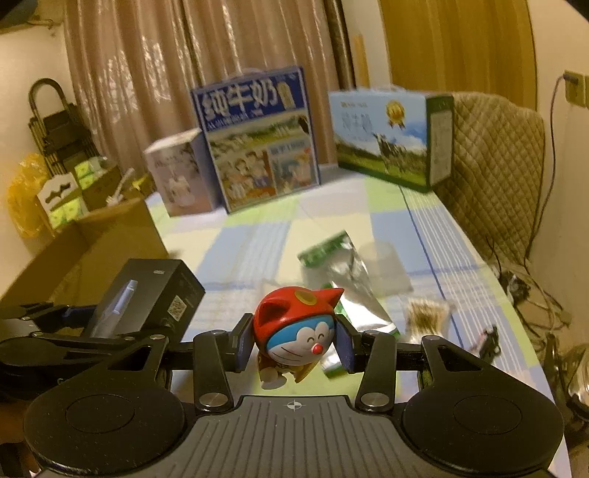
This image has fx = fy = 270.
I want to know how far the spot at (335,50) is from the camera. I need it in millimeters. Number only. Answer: 1126
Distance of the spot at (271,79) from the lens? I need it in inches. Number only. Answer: 18.1
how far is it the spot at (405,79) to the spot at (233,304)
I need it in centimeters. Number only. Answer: 66.7
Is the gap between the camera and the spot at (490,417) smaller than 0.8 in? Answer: no
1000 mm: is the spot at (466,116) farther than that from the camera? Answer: no
